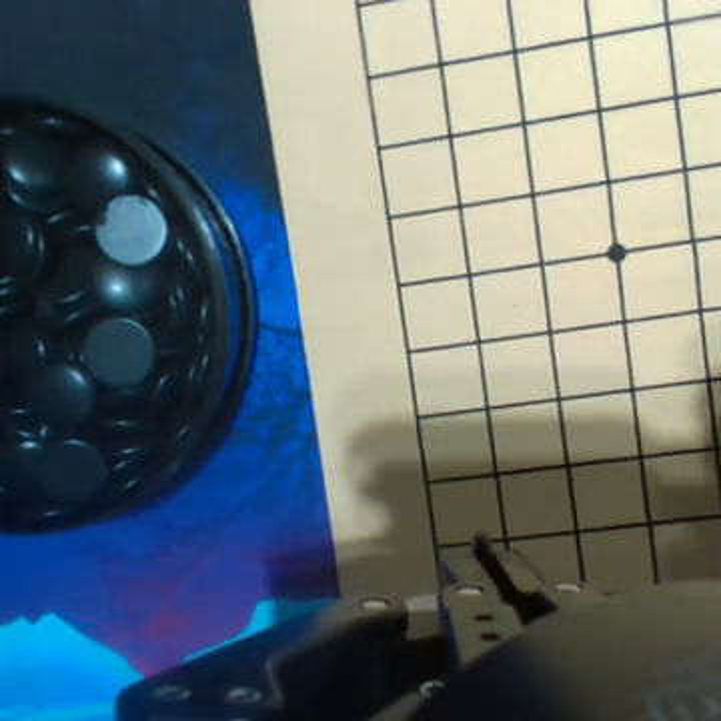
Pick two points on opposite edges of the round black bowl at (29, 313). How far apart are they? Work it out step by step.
True size: about 12.7 cm
Edges: (26, 101), (26, 529)
Size in pixels = 529 - 101 = 428 px
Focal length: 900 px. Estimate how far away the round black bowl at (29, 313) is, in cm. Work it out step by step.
Distance = focal length * true size / size in pixels = 900 * 12.7 / 428 = 26.7 cm
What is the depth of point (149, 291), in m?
0.265
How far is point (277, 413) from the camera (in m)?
0.311
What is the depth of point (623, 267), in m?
0.294
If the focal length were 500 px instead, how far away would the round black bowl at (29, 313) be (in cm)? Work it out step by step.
Distance = focal length * true size / size in pixels = 500 * 12.7 / 428 = 14.8 cm
